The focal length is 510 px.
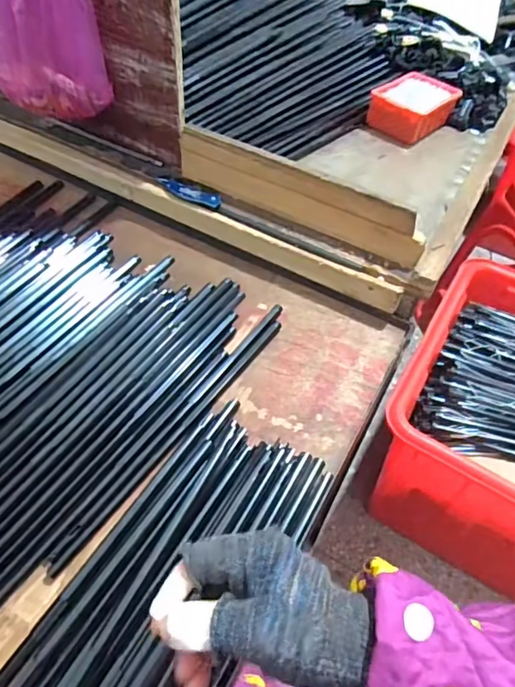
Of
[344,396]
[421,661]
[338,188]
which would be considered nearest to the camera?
[421,661]

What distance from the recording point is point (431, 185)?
73.2 cm

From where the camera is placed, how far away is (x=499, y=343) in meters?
1.034

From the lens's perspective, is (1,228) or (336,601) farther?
(1,228)

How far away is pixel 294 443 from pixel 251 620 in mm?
234

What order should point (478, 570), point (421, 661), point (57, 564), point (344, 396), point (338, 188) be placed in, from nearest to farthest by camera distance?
point (421, 661) → point (57, 564) → point (344, 396) → point (338, 188) → point (478, 570)

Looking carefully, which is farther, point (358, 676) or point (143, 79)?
point (143, 79)

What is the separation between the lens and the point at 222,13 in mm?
778

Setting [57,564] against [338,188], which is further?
[338,188]

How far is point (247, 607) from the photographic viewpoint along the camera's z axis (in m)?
0.272

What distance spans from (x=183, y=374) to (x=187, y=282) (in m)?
0.148

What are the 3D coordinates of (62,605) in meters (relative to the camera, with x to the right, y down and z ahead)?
(-0.144, 0.194, 0.378)

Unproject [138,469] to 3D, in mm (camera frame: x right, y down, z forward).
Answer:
(-105, 112, 453)

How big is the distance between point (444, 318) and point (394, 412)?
24.4cm

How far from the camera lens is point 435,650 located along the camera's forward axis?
259 millimetres

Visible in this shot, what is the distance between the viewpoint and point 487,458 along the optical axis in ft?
3.033

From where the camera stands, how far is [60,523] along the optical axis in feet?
1.367

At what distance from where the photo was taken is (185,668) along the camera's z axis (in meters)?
0.281

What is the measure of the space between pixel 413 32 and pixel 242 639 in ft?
3.527

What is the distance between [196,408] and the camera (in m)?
0.505

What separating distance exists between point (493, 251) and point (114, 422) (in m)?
1.653

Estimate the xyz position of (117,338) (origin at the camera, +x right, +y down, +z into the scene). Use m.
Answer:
(-0.138, -0.005, 0.507)

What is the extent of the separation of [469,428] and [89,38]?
2.788ft
